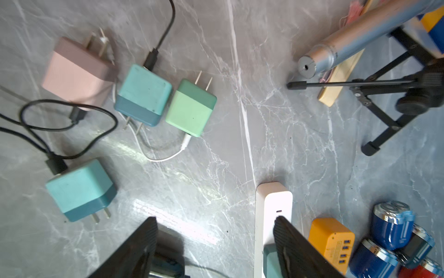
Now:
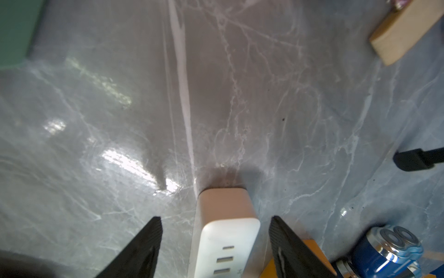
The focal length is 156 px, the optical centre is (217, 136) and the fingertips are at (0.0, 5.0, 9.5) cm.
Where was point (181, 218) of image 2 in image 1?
[248, 201]
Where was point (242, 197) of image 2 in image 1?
[279, 185]
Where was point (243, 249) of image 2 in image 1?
[287, 212]
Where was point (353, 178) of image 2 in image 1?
[342, 166]
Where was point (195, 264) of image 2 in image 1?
[262, 224]
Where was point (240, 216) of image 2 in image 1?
[281, 188]
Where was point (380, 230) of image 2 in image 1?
[380, 204]
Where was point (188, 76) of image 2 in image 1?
[248, 127]
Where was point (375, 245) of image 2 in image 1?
[380, 216]
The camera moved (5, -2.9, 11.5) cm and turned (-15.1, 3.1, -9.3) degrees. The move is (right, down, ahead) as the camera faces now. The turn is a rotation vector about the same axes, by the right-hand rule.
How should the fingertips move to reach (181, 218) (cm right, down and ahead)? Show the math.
Same point in image 1: (248, 201)
Lens distortion: small
Corrected for the turn = (248, 201) rotated by (15.1, -3.1, 9.3) degrees = (231, 160)
Disparity in y = 160 - 218 = -58 px
Pixels from centre = 160 - 136 = 24 px
Depth = (focal length · move down - pixels from centre · move ahead) / disparity = (156 · (-2.9) - 24 · 11.5) / (-58) = (-452.4 - 276) / (-58) = -728.4 / (-58) = 12.6 cm
Right of the camera ≈ -2.9 cm
Down from the camera ≈ 6.2 cm
From the fingertips = (right, down, depth) - fingertips = (-2.9, 6.2, 12.6) - (0.0, 5.0, 9.5) = (-2.9, 1.2, 3.1) cm
Between the fingers? no
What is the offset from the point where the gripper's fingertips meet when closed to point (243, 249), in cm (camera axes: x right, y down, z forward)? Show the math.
Same point in image 1: (287, 212)
Lens distortion: small
Corrected for the turn = (287, 212) rotated by (15.1, -3.1, 9.3) degrees = (263, 173)
Disparity in y = 173 - 249 = -76 px
Pixels from centre = 173 - 136 = 37 px
Depth = (focal length · move down - pixels from centre · move ahead) / disparity = (156 · (-2.9) - 37 · 11.5) / (-76) = (-452.4 - 425.5) / (-76) = -877.9 / (-76) = 11.6 cm
Right of the camera ≈ 2.0 cm
Down from the camera ≈ 7.9 cm
From the fingertips = (right, down, depth) - fingertips = (2.0, 7.9, 11.6) - (0.0, 5.0, 9.5) = (2.0, 2.9, 2.1) cm
Between the fingers? no
